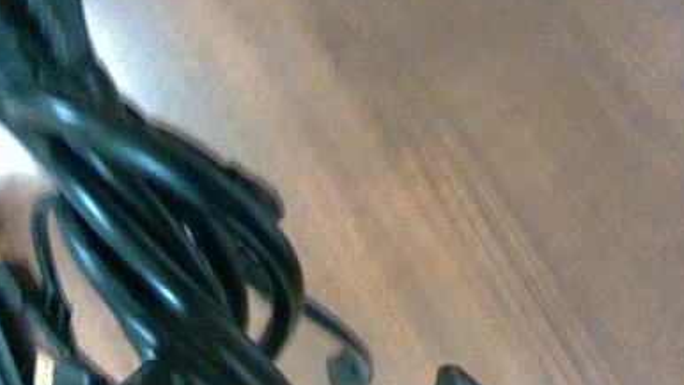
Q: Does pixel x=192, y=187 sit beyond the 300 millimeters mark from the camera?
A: nope
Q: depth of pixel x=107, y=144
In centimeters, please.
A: 11.9 centimeters.
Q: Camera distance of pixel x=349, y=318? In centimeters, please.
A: I'd estimate 41.0 centimeters.
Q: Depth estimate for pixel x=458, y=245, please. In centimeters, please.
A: The camera is 41.3 centimeters from pixel x=458, y=245.
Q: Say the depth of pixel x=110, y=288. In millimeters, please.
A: I'd estimate 118 millimeters.
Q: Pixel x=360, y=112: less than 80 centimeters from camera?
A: yep
